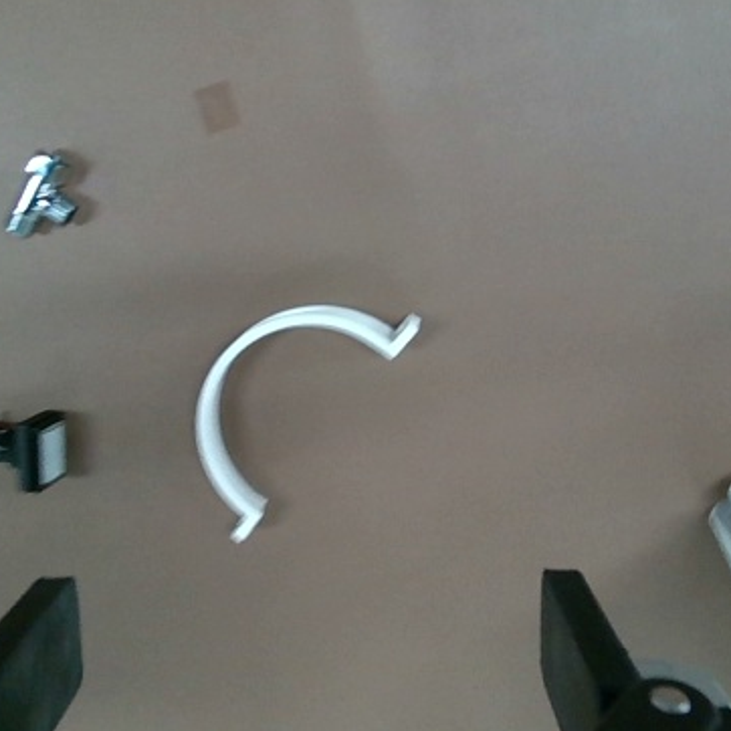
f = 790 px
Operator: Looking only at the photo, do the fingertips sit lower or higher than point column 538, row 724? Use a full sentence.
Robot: In the photo, the fingertips appear higher than point column 538, row 724.
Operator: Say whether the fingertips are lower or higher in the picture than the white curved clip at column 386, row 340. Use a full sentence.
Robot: The fingertips are lower in the picture.
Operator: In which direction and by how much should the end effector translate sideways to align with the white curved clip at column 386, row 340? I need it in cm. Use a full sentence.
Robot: The lateral move that lines the hand up with the white curved clip at column 386, row 340 is 2.5 cm right.
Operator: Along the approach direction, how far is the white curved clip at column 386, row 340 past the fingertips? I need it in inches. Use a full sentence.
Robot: For the fingertips to be even with the white curved clip at column 386, row 340, the arm must advance 14.0 in.
